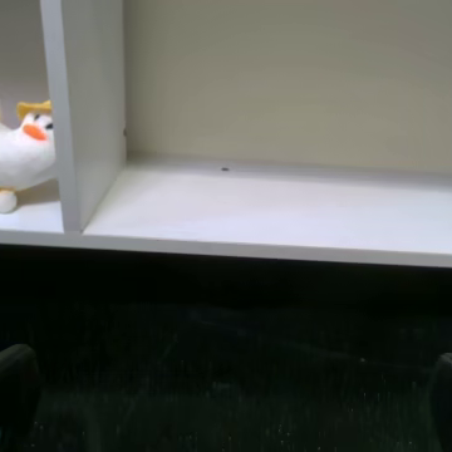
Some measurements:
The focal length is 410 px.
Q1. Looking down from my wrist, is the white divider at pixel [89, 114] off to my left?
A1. Yes.

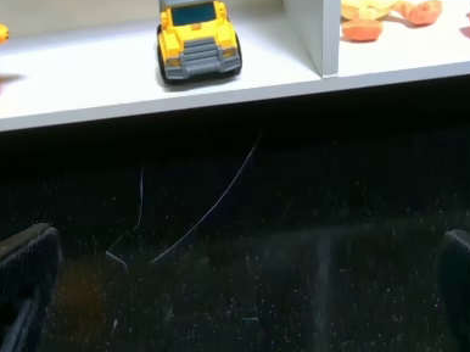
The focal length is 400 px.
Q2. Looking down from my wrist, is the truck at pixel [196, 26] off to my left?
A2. Yes.

